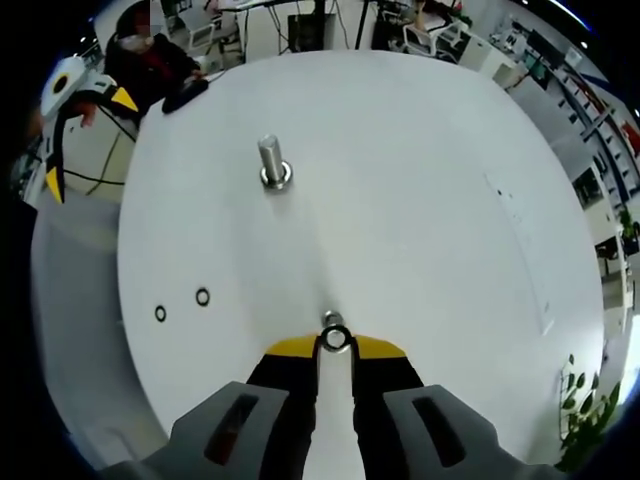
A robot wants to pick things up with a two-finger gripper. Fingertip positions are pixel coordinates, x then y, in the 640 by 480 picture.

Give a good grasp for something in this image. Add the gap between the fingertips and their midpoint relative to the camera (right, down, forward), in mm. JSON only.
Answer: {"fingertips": [[253, 168], [292, 157]], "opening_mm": 41, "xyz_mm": [-54, -82, 195]}

